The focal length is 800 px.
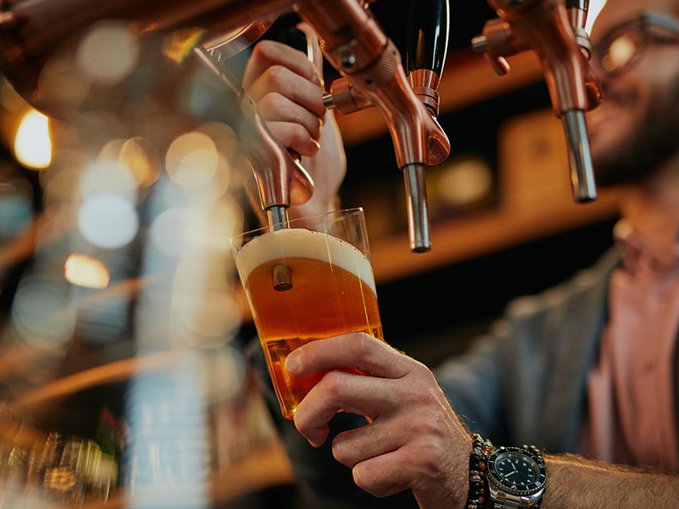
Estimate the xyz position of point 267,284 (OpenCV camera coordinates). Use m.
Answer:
(-0.06, 0.03, 0.67)

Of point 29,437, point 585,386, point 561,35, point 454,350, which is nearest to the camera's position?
point 561,35

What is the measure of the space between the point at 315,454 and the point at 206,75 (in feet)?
2.81

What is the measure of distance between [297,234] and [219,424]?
171 centimetres

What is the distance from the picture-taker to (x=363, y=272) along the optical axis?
703mm

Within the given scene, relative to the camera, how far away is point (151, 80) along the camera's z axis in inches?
21.3

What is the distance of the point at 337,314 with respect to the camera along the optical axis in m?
0.68

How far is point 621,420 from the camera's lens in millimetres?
1668

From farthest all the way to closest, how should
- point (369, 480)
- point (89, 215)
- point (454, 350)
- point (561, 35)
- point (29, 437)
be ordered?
point (89, 215), point (454, 350), point (29, 437), point (369, 480), point (561, 35)

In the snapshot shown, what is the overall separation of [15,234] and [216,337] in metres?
1.03

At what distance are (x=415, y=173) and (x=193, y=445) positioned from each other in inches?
62.3

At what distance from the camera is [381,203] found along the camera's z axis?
239 centimetres

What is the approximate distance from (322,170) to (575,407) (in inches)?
34.7

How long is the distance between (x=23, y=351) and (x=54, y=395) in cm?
190

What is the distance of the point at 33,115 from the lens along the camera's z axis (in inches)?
114

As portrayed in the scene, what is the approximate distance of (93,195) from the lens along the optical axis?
2.91 metres

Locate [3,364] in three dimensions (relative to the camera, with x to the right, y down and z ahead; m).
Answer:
(-1.16, 0.38, 2.77)

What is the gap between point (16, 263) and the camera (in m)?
3.01

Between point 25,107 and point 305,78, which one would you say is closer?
point 305,78

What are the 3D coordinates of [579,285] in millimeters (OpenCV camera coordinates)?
(575, 75, 1926)

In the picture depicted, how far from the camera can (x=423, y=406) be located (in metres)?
0.74

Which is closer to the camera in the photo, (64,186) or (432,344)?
(432,344)
